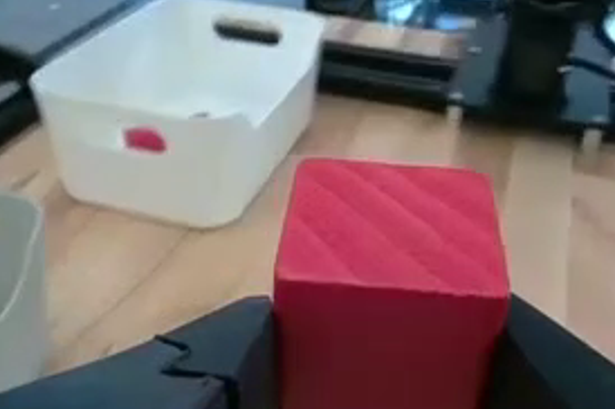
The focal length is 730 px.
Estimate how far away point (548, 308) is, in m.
0.403
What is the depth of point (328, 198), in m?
0.107
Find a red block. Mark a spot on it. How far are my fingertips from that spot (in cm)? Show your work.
Where the fingertips would meet: at (371, 334), depth ≈ 11.0 cm
Red block: at (393, 286), depth ≈ 9.1 cm
Forward = object depth − fingertip depth = 9.1 − 11.0 = -1.9 cm
Right of the fingertips ≈ 0.1 cm
Down from the fingertips ≈ -0.9 cm
Straight-line distance = √(forward² + right² + down²) = √((-1.9)² + 0.1² + (-0.9)²) = 2.1 cm
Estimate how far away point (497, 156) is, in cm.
54.5
